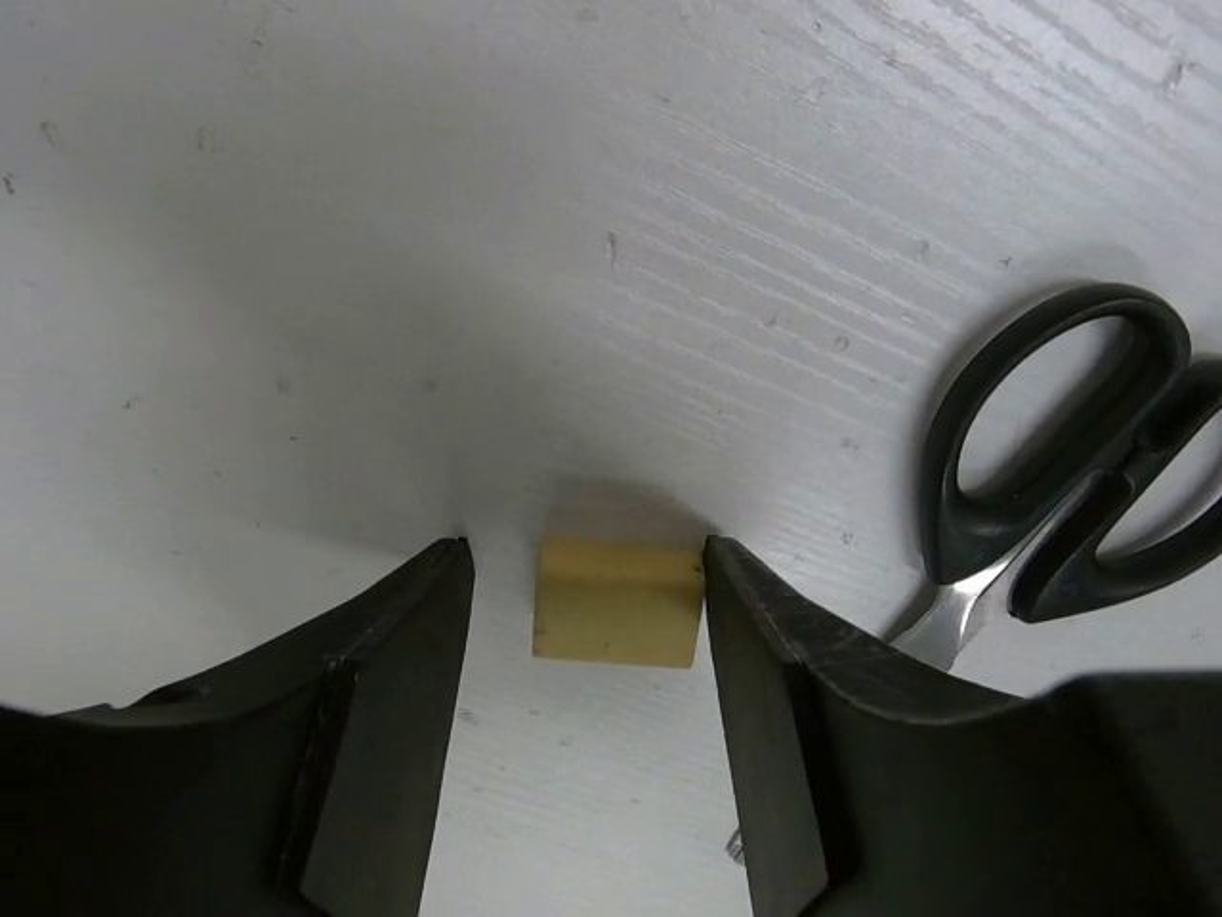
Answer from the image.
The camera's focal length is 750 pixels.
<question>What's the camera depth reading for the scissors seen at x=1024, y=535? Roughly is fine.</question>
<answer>14 cm</answer>
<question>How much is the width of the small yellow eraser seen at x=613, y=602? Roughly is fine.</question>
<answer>3 cm</answer>
